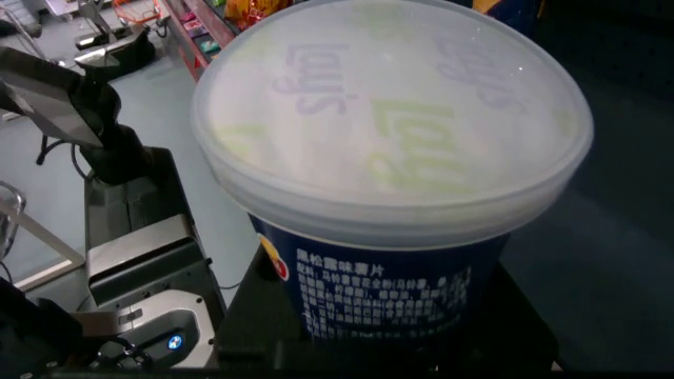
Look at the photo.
Q1. From the camera, how far is pixel (631, 340)?
A1. about 0.189 m

Q2. Can you tell how far pixel (619, 335) is from the camera?
A2. about 0.192 m

Q3. Do you think pixel (214, 290) or pixel (661, 82) is closer to the camera?
A3. pixel (661, 82)

Q4. Measure pixel (619, 335) to pixel (588, 43), straight line.
A4. about 0.308 m

Q5. Which one is less deep in the scene, pixel (670, 197) or pixel (591, 85)?
A5. pixel (670, 197)

Q6. If I'm looking through this camera, how far away is pixel (588, 43)?
A6. about 0.359 m

